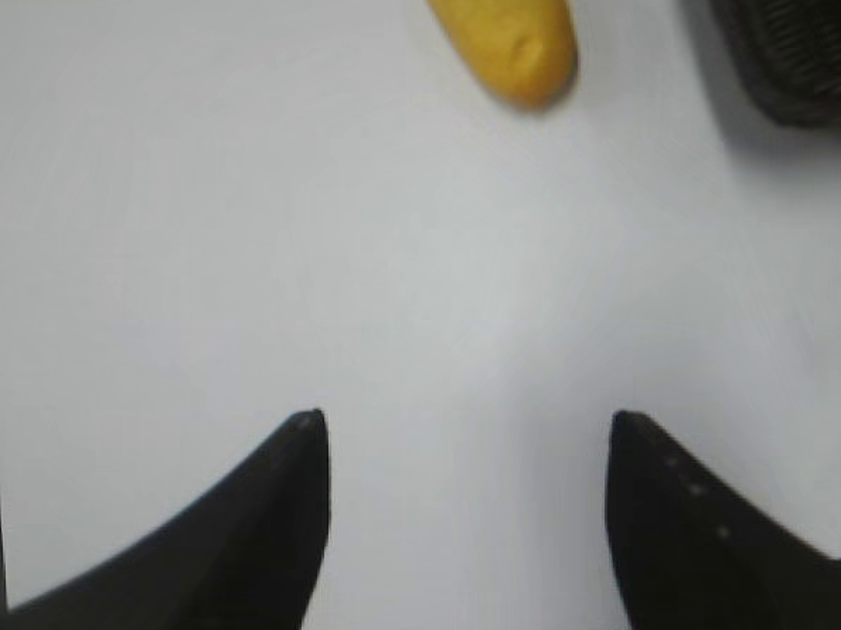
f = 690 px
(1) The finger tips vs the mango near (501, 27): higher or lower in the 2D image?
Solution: lower
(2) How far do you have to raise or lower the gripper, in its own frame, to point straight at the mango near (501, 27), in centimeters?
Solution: up by 6.3cm
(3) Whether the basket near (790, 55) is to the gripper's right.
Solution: yes
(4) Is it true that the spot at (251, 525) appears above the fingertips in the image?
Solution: no
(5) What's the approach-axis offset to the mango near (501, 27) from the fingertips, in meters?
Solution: 0.254m
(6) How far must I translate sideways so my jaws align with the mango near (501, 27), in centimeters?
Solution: right by 2.0cm
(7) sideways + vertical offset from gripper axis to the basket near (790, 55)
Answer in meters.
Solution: right by 0.143m; up by 0.052m
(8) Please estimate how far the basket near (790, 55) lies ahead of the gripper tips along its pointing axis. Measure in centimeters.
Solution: 21.7cm
